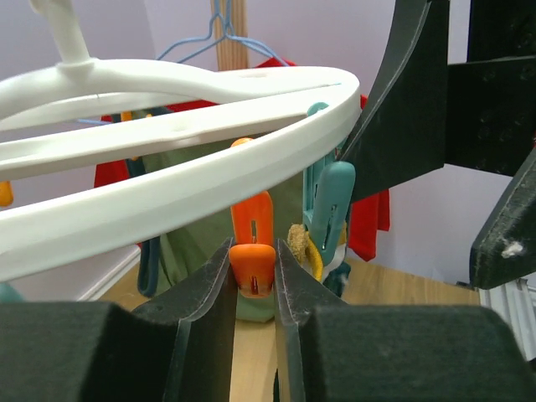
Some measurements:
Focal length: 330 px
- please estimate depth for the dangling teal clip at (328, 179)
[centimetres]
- 13.6 cm.
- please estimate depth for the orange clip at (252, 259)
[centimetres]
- 11.8 cm.
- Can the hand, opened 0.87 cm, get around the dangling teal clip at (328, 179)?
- No
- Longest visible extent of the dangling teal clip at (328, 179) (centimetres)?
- Around 4.4 cm long.
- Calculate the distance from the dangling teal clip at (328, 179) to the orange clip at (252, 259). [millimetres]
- Just about 46 mm.
